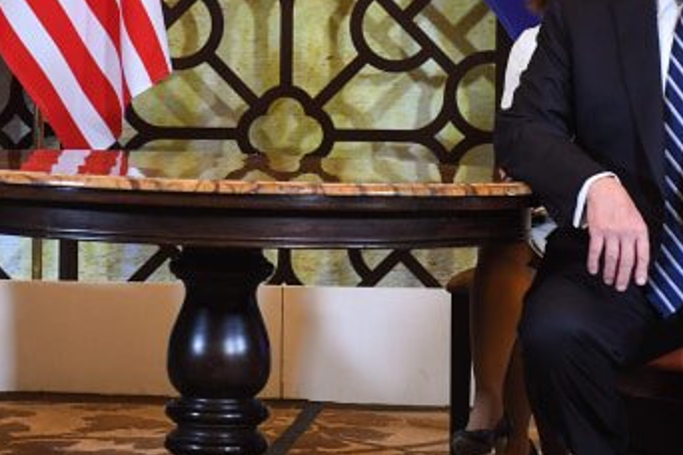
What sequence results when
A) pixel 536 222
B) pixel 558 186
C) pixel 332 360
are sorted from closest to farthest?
pixel 558 186 < pixel 536 222 < pixel 332 360

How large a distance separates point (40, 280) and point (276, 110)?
786mm

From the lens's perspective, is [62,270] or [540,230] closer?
[540,230]

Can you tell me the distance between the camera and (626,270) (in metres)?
3.36

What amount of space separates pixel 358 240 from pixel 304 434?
70.0 inches

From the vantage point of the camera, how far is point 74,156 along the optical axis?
3872mm

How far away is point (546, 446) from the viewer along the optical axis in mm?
3775

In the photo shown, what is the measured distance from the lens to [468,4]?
5585 mm

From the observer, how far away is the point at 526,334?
3.51 metres

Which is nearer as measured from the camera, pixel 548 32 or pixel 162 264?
pixel 548 32

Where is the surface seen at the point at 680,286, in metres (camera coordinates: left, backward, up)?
(-0.56, -3.53, -0.10)

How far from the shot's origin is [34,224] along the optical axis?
3356 millimetres

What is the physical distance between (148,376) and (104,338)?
0.16 meters

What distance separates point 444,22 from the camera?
560 centimetres

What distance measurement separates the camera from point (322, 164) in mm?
3864

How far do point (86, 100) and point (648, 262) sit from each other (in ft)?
7.24

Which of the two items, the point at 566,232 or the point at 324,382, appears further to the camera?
the point at 324,382

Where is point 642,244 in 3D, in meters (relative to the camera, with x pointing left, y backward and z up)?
(-0.48, -3.36, -0.03)

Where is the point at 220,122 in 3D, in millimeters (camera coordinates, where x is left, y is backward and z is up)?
(326, -5624, 283)

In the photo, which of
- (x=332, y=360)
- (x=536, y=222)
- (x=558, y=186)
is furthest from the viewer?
(x=332, y=360)

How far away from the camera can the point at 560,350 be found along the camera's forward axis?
3451 millimetres

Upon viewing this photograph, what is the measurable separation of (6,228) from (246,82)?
229 centimetres

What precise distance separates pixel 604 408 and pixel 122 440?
1.69m
